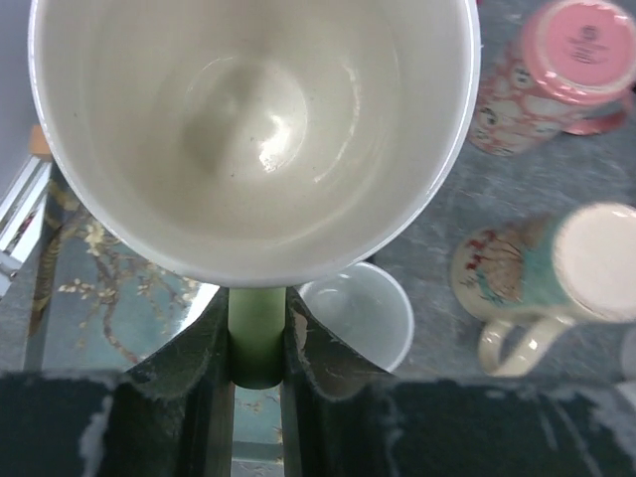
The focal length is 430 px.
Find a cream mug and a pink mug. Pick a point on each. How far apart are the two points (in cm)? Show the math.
Cream mug: at (254, 121), depth ≈ 13.1 cm
Pink mug: at (567, 69), depth ≈ 30.0 cm
Offset across the image ≈ 23.4 cm
Depth offset = 30.0 − 13.1 = 16.9 cm
Total distance = √(offset across the image² + depth offset²) = √(23.4² + 16.9²) = 28.9 cm
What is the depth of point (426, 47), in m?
0.093
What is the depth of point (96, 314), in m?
0.393
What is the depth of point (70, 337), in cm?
39.1
